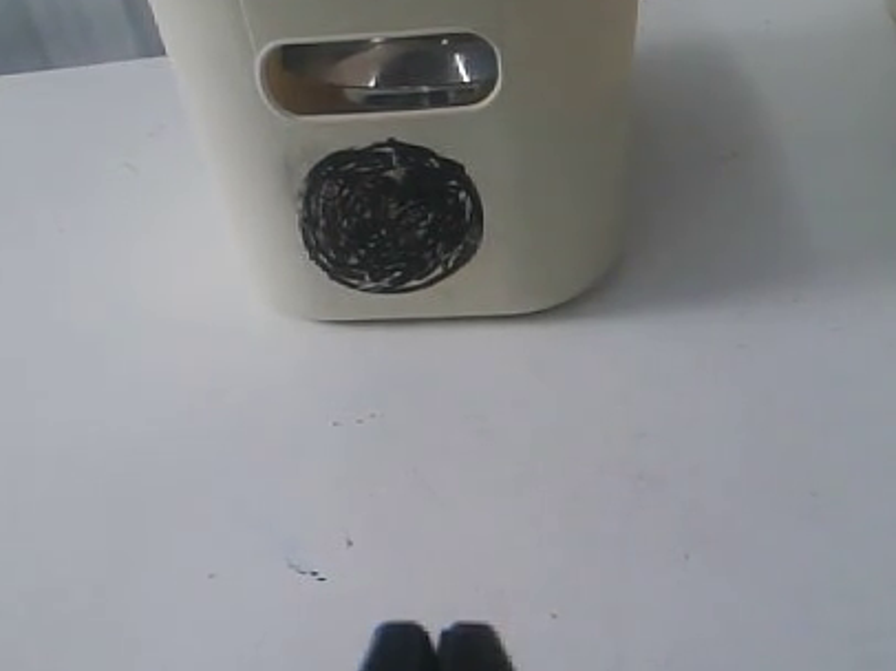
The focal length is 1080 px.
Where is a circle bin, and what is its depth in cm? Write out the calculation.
Pixel: (411, 118)
Opposite edges: (197, 125), (627, 125)
Size in pixels = 627 - 197 = 430 px
True size: about 15.3 cm
Depth = focal length * true size / size in pixels = 1080 * 15.3 / 430 = 38.4 cm
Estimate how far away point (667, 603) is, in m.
0.306
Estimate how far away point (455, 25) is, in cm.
33.6
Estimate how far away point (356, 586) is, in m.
0.325
